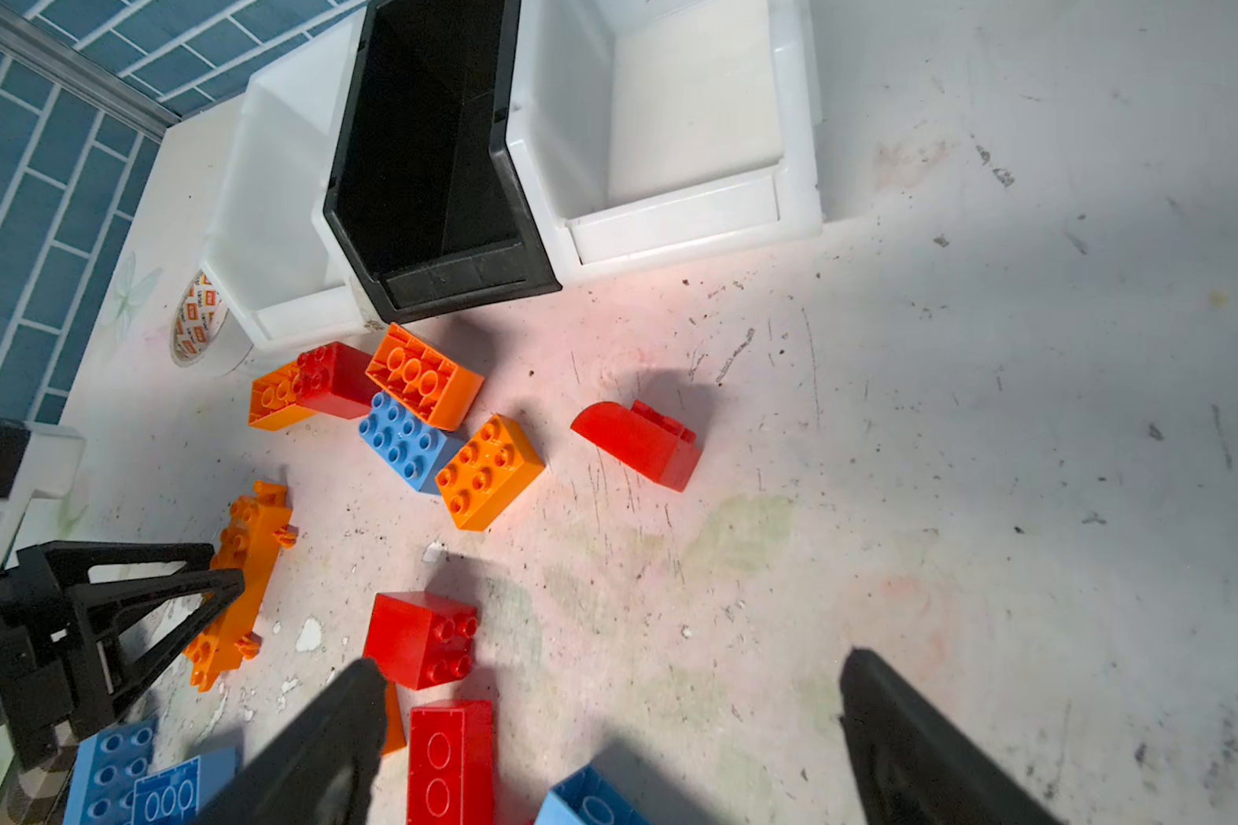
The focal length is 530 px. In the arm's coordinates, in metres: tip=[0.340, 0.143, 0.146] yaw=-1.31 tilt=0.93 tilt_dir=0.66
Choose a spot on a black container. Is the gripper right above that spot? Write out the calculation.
Black container: at (426, 207)
Spot straight below the gripper: (762, 635)
Error right in the image ~ -0.181 m
Error up in the image ~ 0.228 m
Image right, in the arm's axes = (cos(yaw), sin(yaw)) = (cos(-1.31), sin(-1.31)) = (0.258, -0.966)
Image up, in the arm's axes = (-sin(yaw), cos(yaw)) = (0.966, 0.258)
Move = error right * image right + error up * image up = -0.181 * (0.258, -0.966) + 0.228 * (0.966, 0.258) = (0.174, 0.234) m
New position = tip + move = (0.340, 0.143) + (0.174, 0.234) = (0.514, 0.377) m
Distance to move = sqrt(0.174**2 + 0.234**2) = 0.292 m
Lined up (within 0.02 m)? 0.292 >= 0.02, so no
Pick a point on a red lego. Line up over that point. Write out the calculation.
Red lego: at (421, 633)
Spot straight below the gripper: (762, 635)
Error right in the image ~ -0.146 m
Error up in the image ~ -0.004 m
Image right, in the arm's axes = (cos(yaw), sin(yaw)) = (cos(-1.31), sin(-1.31)) = (0.258, -0.966)
Image up, in the arm's axes = (-sin(yaw), cos(yaw)) = (0.966, 0.258)
Move = error right * image right + error up * image up = -0.146 * (0.258, -0.966) + (-0.004) * (0.966, 0.258) = (-0.042, 0.140) m
New position = tip + move = (0.340, 0.143) + (-0.042, 0.140) = (0.298, 0.283) m
Distance to move = sqrt((-0.042)**2 + 0.140**2) = 0.146 m
Lined up to begin with (within 0.02 m)? 0.146 >= 0.02, so no
